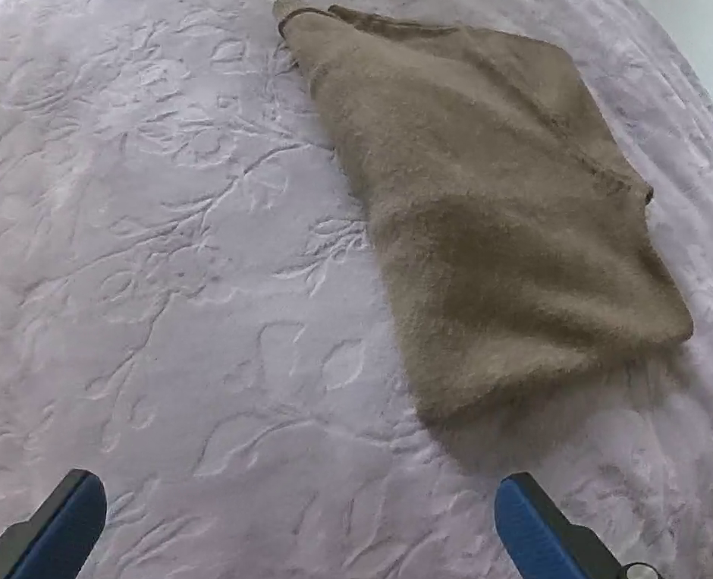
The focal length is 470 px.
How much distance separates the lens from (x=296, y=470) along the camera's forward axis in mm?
204

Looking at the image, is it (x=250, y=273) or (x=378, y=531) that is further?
(x=250, y=273)

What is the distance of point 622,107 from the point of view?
0.368 meters

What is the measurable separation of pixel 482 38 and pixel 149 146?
263 millimetres

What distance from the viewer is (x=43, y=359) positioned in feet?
0.665

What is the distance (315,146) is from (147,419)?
188 mm

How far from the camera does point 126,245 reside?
0.236 meters

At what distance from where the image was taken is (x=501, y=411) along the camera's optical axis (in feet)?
0.767

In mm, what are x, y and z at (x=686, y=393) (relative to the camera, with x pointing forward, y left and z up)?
(265, -236, -64)

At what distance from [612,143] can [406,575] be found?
32.1 cm

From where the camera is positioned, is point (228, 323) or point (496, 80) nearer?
point (228, 323)

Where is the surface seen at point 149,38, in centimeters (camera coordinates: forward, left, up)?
(29.7, 14.9, 19.8)

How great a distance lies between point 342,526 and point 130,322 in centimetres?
14.7

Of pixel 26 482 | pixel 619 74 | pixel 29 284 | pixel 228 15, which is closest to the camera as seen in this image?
pixel 26 482

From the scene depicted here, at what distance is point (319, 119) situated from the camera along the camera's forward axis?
0.954 feet

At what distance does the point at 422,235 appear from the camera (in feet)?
0.747

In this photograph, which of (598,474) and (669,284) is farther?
(669,284)

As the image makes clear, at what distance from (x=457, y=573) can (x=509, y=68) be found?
0.327 m

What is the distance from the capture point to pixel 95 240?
0.769 ft

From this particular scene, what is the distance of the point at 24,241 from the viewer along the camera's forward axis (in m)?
0.227

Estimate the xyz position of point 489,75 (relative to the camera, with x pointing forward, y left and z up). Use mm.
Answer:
(305, -99, 155)

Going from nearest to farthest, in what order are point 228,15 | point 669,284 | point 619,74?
point 669,284, point 228,15, point 619,74

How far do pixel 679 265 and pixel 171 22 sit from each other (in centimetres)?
43.5
